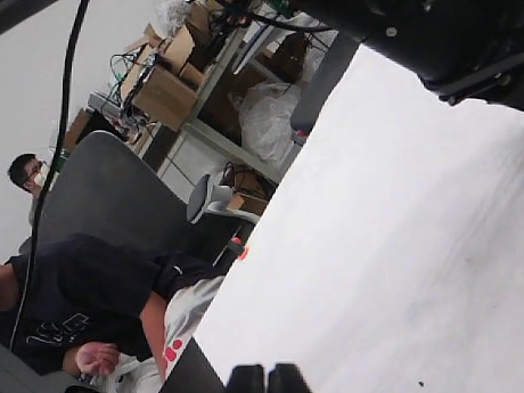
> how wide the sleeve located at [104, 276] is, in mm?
228
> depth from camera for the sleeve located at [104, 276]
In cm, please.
136.0
